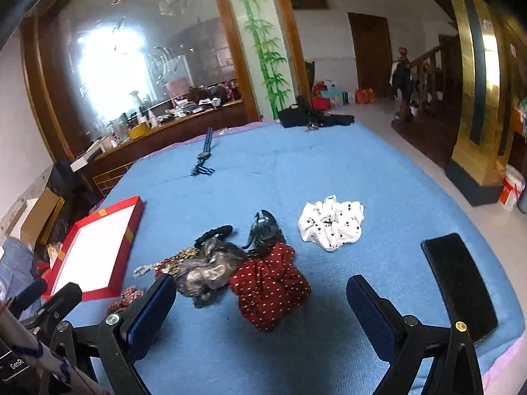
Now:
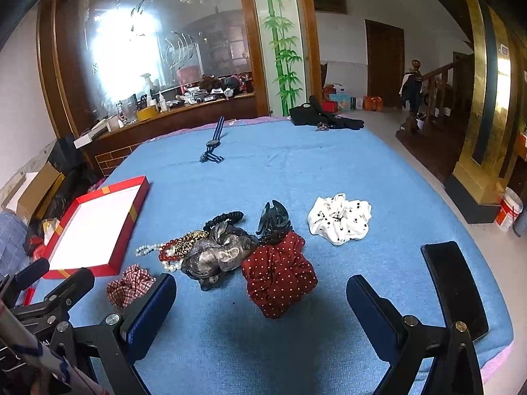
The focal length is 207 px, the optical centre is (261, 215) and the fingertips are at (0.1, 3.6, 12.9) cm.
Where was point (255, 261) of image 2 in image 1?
[242, 277]
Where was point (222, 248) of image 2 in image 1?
[208, 267]
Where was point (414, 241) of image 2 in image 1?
[413, 238]
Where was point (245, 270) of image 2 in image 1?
[233, 287]
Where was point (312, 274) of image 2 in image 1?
[304, 284]
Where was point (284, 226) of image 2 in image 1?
[272, 237]
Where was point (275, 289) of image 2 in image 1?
[265, 303]
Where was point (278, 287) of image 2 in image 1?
[268, 301]
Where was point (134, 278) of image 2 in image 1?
[131, 300]
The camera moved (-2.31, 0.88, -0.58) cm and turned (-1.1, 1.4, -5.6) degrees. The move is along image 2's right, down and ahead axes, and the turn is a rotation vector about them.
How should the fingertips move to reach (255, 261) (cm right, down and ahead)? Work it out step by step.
Match in image 1: (242, 277)
Lens distortion: small
Corrected for the turn = (242, 277) rotated by (1.1, -1.4, 5.6) degrees = (231, 270)
Parallax in x = 231 - 255 = -24 px
Pixels from centre = 231 - 261 = -30 px
Depth = (focal length · move right - pixels from centre · move ahead) / parallax = (207 · (-2.31) - (-30) · (-0.58)) / (-24) = (-478.17 - 17.4) / (-24) = -495.57 / (-24) = 20.6 cm
Right of the camera = (x - centre x) · depth / focal length = (255 - 261) · 20.6 / 207 = -0.6 cm
Down from the camera = (y - centre y) · depth / focal length = (261 - 215) · 20.6 / 207 = 4.6 cm
From the fingertips = (right, down, depth) - fingertips = (-0.6, 4.6, 20.6) - (0.1, 3.6, 12.9) = (-0.7, 1.0, 7.7) cm
Between the fingers? no
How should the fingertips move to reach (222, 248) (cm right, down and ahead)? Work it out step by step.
Match in image 1: (208, 267)
Lens distortion: small
Corrected for the turn = (208, 267) rotated by (1.1, -1.4, 5.6) degrees = (198, 257)
Parallax in x = 198 - 222 = -24 px
Pixels from centre = 198 - 261 = -63 px
Depth = (focal length · move right - pixels from centre · move ahead) / parallax = (207 · (-2.31) - (-63) · (-0.58)) / (-24) = (-478.17 - 36.54) / (-24) = -514.71 / (-24) = 21.4 cm
Right of the camera = (x - centre x) · depth / focal length = (222 - 261) · 21.4 / 207 = -4.0 cm
Down from the camera = (y - centre y) · depth / focal length = (248 - 215) · 21.4 / 207 = 3.4 cm
From the fingertips = (right, down, depth) - fingertips = (-4.0, 3.4, 21.4) - (0.1, 3.6, 12.9) = (-4.1, -0.2, 8.5) cm
Between the fingers? no
